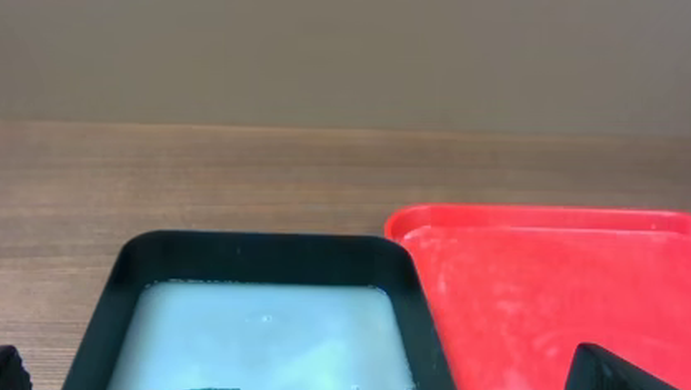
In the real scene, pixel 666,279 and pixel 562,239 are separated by 0.077 metres, point to point.
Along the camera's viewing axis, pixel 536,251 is 0.445 metres out.
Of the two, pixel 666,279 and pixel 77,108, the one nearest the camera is pixel 666,279.
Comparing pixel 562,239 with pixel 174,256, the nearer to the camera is pixel 174,256.
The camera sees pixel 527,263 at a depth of 0.430 metres.
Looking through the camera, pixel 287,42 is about 0.570 metres away.
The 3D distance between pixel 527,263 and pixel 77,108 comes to 0.491 metres.
